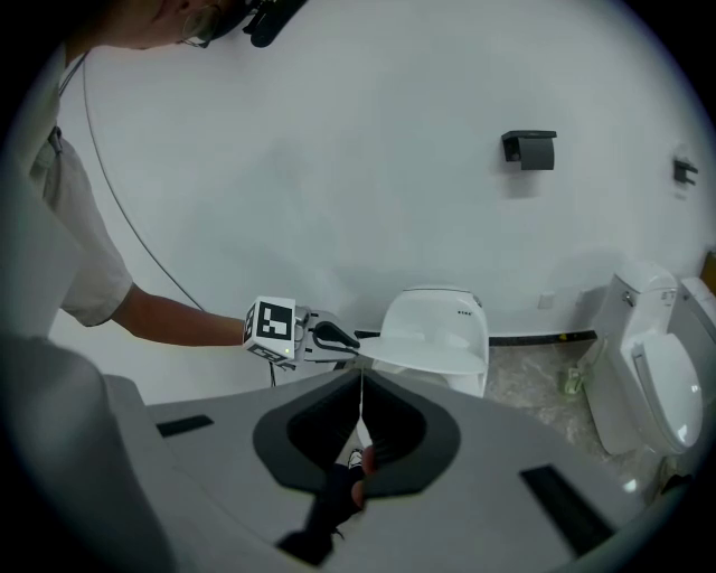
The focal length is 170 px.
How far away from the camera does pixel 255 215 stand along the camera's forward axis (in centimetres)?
67.2

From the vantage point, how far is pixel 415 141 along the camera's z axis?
1.656ft

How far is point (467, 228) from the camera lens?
617 mm

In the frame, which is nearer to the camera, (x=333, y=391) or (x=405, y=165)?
(x=333, y=391)

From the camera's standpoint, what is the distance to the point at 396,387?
0.078 metres

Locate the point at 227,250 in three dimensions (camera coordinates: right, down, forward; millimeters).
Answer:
(-537, -148, 569)

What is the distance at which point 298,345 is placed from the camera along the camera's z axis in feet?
0.833

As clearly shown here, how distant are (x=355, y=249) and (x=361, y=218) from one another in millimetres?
171

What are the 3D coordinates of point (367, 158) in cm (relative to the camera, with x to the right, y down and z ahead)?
(2.6, -53.5, 60.5)

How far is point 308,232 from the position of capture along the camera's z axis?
94.3 cm

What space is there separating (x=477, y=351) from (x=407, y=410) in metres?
0.575

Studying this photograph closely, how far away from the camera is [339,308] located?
1200 millimetres

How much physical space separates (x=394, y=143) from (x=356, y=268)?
637 millimetres

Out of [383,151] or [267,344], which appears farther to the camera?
[383,151]

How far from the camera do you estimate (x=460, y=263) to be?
71.0 cm

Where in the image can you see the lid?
(431, 356)

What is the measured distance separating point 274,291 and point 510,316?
122.6cm

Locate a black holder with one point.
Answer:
[528, 149]

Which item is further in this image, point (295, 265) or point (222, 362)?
point (295, 265)
